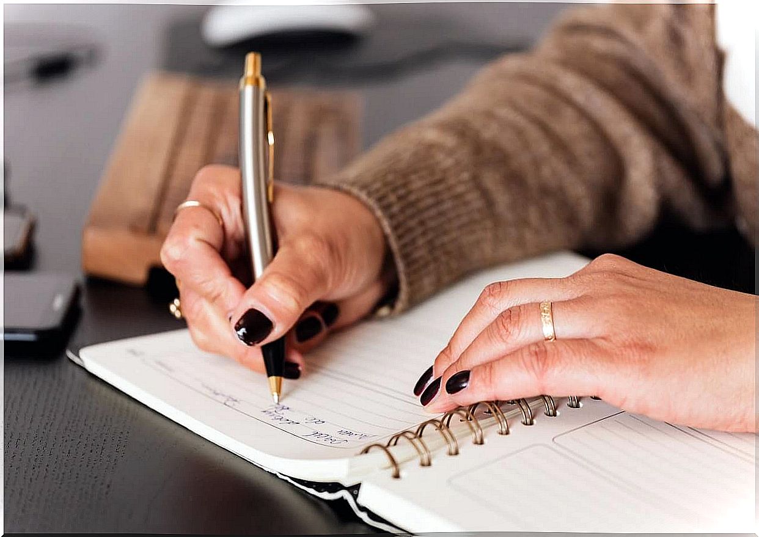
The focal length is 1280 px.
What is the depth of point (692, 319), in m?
0.411
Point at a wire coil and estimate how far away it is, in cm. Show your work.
Location: (470, 423)
Opposite edges: (363, 452), (595, 398)
Size in the image = sqrt((595 - 363)**2 + (452 - 398)**2) = 238 px
Real size ~ 7.6 cm
Depth = focal length * real size / size in the image = 1280 * 7.6 / 238 = 40.9 cm
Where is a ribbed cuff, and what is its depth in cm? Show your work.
Location: (421, 209)
Opposite edges: (395, 134), (447, 284)
Size in the image = sqrt((447 - 395)**2 + (284 - 134)**2) = 159 px
Real size ~ 6.8 cm
Depth = focal length * real size / size in the image = 1280 * 6.8 / 159 = 54.7 cm
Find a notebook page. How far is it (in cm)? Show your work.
Location: (327, 387)
Opposite edges: (88, 368), (585, 261)
Size in the image = sqrt((585 - 88)**2 + (368 - 261)**2) = 508 px
Real size ~ 18.3 cm
Depth = focal length * real size / size in the image = 1280 * 18.3 / 508 = 46.1 cm
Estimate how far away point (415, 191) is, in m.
0.547
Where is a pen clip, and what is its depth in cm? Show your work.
Location: (269, 145)
Opposite edges: (267, 91), (271, 203)
Size in the image = sqrt((271 - 267)**2 + (203 - 91)**2) = 112 px
Real size ~ 4.3 cm
Depth = focal length * real size / size in the image = 1280 * 4.3 / 112 = 49.1 cm
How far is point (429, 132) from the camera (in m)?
0.581
